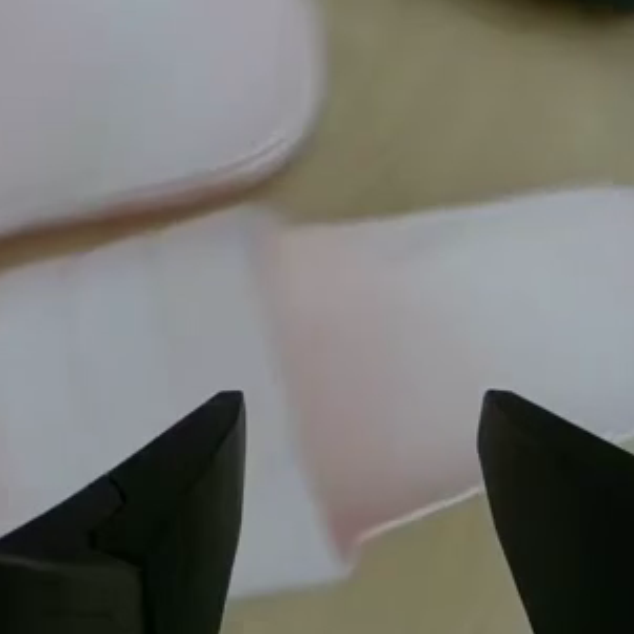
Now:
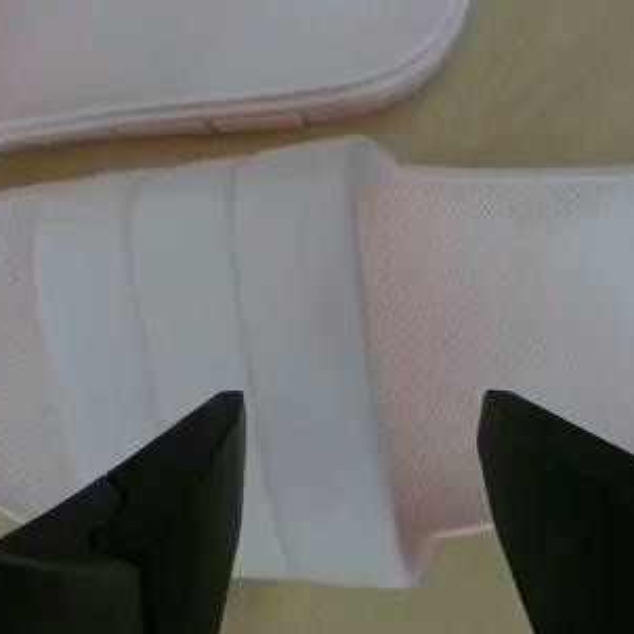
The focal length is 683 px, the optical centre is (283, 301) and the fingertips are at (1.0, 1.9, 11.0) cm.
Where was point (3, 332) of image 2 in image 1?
out of view
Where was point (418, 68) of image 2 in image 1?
[290, 143]
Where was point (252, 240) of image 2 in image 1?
[173, 299]
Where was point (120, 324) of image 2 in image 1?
[63, 387]
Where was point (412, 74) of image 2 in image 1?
[286, 148]
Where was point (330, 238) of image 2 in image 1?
[239, 287]
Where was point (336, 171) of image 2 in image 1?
[237, 236]
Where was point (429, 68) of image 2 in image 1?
[299, 142]
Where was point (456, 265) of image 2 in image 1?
[345, 298]
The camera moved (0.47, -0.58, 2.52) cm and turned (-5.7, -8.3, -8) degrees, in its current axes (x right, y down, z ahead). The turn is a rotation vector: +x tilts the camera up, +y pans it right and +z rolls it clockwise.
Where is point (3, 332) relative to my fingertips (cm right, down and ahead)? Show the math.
In image 1: out of view, so can't triangulate
Estimated depth ≈ 16.6 cm
Right of the camera = (x - centre x) * depth / focal length = (3 - 283) * 16.6 / 683 = -6.8 cm
Down from the camera = (y - centre y) * depth / focal length = (332 - 301) * 16.6 / 683 = 0.8 cm
Offset = (right, down, depth) - fingertips = (-6.8, 0.8, 16.6) - (1.0, 1.9, 11.0) = (-7.8, -1.1, 5.6) cm
Would the fingertips close on that exact spot? no
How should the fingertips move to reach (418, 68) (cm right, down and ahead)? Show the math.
In image 1: (290, 143)
Lens distortion: small
With the camera's turn undone = (290, 143) rotated by (5.7, 8.3, 8) degrees = (419, 76)
Disparity in y = 76 - 68 = 8 px, too small to triangulate
Estimated depth ≈ 15.6 cm
Right of the camera = (x - centre x) * depth / focal length = (418 - 283) * 15.6 / 683 = 3.1 cm
Down from the camera = (y - centre y) * depth / focal length = (68 - 301) * 15.6 / 683 = -5.3 cm
Offset = (right, down, depth) - fingertips = (3.1, -5.3, 15.6) - (1.0, 1.9, 11.0) = (2.1, -7.2, 4.6) cm
Would the fingertips close on that exact spot? no
